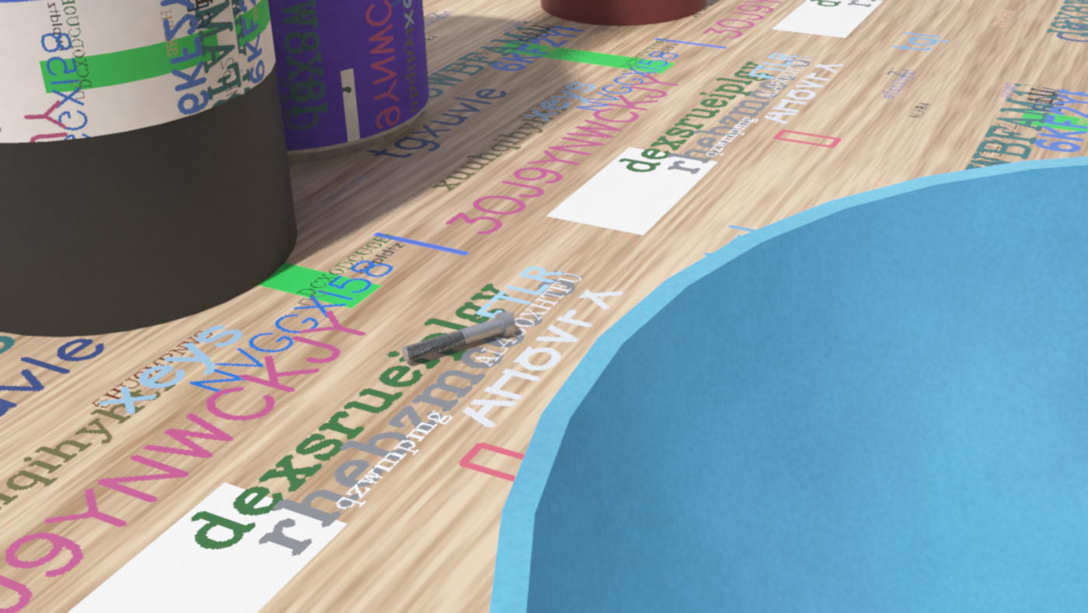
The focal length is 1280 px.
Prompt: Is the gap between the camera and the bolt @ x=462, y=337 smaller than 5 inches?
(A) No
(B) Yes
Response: (A) No

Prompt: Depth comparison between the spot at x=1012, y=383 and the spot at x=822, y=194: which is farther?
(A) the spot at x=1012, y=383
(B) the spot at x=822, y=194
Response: (B) the spot at x=822, y=194

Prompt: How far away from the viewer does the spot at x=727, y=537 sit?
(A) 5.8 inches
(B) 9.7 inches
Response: (A) 5.8 inches

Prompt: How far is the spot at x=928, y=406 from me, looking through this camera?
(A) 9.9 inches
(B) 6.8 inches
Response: (B) 6.8 inches

